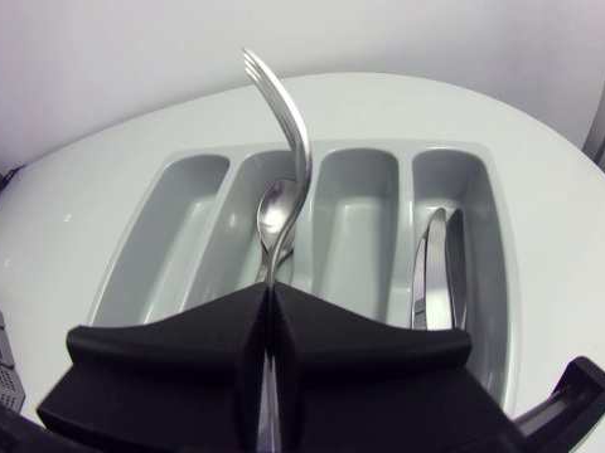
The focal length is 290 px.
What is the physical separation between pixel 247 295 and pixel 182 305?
11.0 centimetres

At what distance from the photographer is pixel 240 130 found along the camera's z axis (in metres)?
0.354

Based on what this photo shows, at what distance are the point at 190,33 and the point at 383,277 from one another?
1.504 ft

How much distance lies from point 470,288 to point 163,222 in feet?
0.870

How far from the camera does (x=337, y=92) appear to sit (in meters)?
0.357

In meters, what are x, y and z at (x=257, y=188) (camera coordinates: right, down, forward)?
(-0.037, -0.032, 0.234)

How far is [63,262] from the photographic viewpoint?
0.966 ft

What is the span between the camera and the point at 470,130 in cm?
26.6

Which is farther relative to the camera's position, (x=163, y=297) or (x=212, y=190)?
(x=212, y=190)

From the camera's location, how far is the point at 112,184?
36.7 cm

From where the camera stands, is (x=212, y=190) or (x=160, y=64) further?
(x=160, y=64)

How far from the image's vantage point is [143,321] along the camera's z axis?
21.8 cm

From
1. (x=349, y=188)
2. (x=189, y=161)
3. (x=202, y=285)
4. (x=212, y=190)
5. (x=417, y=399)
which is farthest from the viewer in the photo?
(x=212, y=190)

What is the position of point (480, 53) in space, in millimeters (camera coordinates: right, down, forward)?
(300, -272, 335)

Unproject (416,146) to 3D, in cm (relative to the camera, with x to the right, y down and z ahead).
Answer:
(8.3, -5.6, 19.0)

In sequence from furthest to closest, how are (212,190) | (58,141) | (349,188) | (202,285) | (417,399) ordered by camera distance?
(58,141) → (212,190) → (349,188) → (202,285) → (417,399)

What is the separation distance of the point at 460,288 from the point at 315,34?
394 mm

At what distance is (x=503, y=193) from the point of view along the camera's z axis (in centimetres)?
15.4

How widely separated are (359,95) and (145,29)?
380 mm

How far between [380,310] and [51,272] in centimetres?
42.3

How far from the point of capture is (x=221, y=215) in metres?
0.202

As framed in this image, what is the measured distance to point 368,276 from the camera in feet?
0.660

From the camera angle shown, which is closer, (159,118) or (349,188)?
(349,188)
